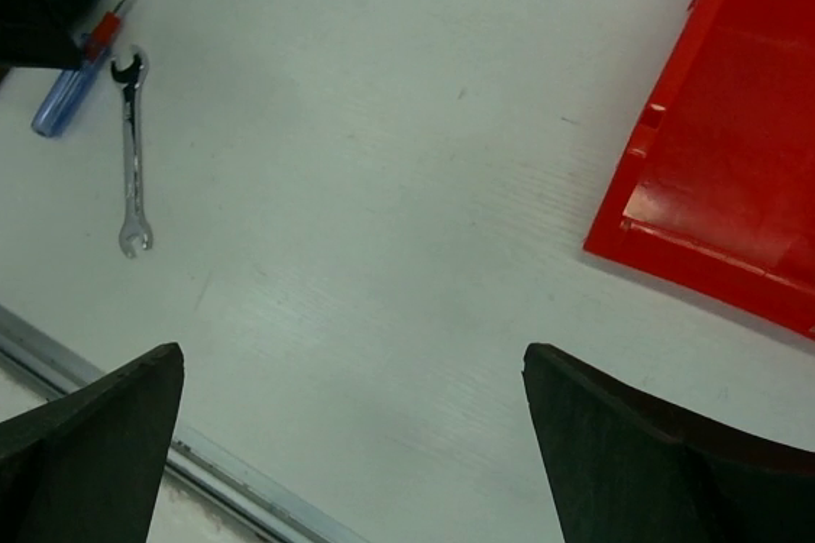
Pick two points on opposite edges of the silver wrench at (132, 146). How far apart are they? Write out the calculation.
Physical size ≈ 13.6 cm
Edges: (130, 65), (135, 257)
Size in pixels = √((135 - 130)² + (257 - 65)²) = 192 px
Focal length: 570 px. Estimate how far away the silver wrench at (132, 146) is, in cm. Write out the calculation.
Depth = focal length × physical size / size in pixels = 570 × 13.6 / 192 = 40.4 cm
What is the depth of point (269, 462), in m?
0.357
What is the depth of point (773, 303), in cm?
25.6
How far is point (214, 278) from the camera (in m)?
0.375
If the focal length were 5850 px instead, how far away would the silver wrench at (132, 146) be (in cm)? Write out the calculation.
Depth = focal length × physical size / size in pixels = 5850 × 13.6 / 192 = 414.4 cm
